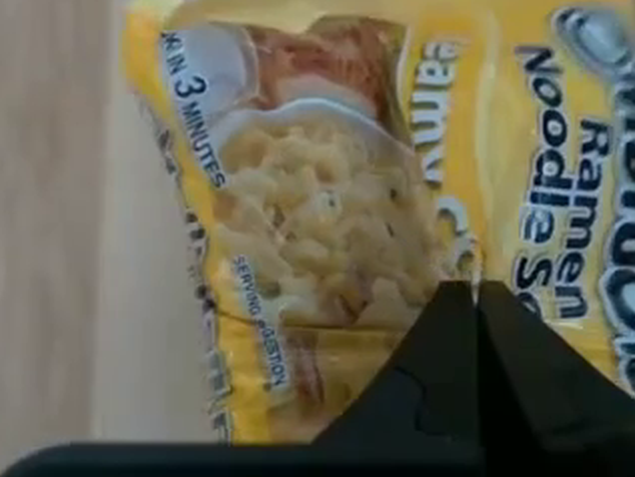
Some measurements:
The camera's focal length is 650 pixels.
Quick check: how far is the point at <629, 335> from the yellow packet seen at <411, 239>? 43 mm
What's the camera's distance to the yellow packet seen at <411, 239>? 116 mm
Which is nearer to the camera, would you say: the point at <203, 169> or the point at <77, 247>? the point at <203, 169>
